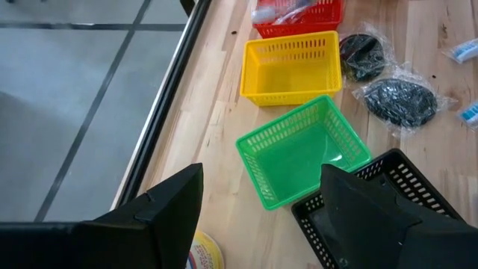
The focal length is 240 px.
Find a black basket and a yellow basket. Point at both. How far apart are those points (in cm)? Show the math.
Black basket: at (392, 165), depth: about 31.5 cm
Yellow basket: at (291, 63), depth: about 44.4 cm
Offset across the image: about 20.1 cm
Depth offset = 44.4 - 31.5 = 12.9 cm
Total distance = sqrt(offset across the image^2 + depth offset^2) = sqrt(20.1^2 + 12.9^2) = 23.9 cm
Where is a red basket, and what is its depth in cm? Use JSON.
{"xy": [312, 25], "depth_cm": 40.2}
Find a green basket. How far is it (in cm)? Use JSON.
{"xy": [309, 138], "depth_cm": 38.6}
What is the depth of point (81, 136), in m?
1.70
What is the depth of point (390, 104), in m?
0.36
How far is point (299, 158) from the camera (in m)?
0.38
